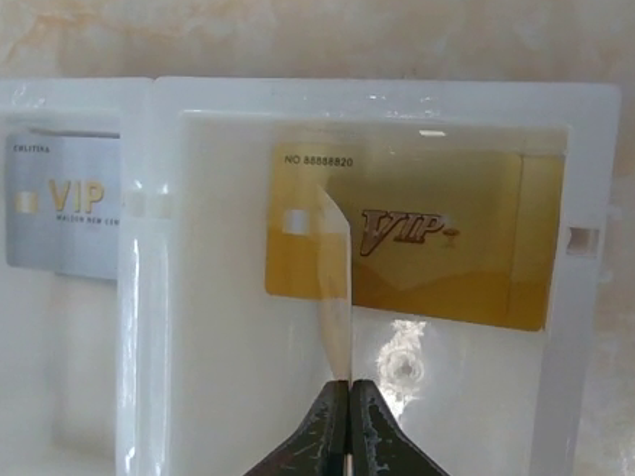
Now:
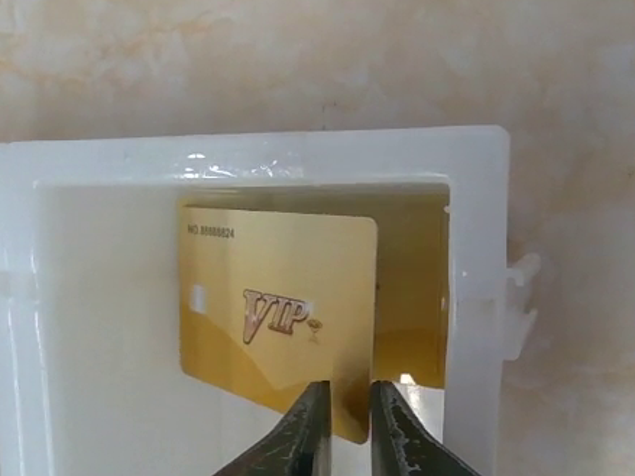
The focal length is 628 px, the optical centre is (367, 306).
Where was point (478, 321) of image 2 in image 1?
[577, 245]
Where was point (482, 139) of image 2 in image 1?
[601, 95]
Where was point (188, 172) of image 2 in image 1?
[328, 111]
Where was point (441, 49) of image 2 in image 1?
[517, 27]
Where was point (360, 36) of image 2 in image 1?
[443, 11]
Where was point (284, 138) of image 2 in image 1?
[417, 83]
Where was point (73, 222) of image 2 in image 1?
[202, 152]
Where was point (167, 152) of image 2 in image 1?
[307, 91]
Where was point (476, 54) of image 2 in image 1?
[549, 32]
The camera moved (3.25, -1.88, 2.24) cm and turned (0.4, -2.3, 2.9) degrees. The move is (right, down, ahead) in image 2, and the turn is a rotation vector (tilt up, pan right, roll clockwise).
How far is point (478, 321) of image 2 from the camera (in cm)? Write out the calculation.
Match in image 1: (577, 245)
Lens distortion: small
With the camera's turn undone = (577, 245) rotated by (-0.4, 2.3, -2.9) degrees = (602, 237)
Parallax in x = 602 − 478 = 124 px
Pixels from centre = 602 − 367 = 235 px
Depth = (focal length × move right − pixels from centre × move ahead) / parallax = (628 × 3.25 − 235 × 2.24) / 124 = (2041 − 526.4) / 124 = 1514.6 / 124 = 12.2 cm
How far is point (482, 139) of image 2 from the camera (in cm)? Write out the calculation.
Match in image 1: (601, 95)
Lens distortion: small
With the camera's turn undone = (601, 95) rotated by (-0.4, 2.3, -2.9) degrees = (618, 84)
Parallax in x = 618 − 482 = 136 px
Pixels from centre = 618 − 367 = 251 px
Depth = (focal length × move right − pixels from centre × move ahead) / parallax = (628 × 3.25 − 251 × 2.24) / 136 = (2041 − 562.24) / 136 = 1478.76 / 136 = 10.9 cm
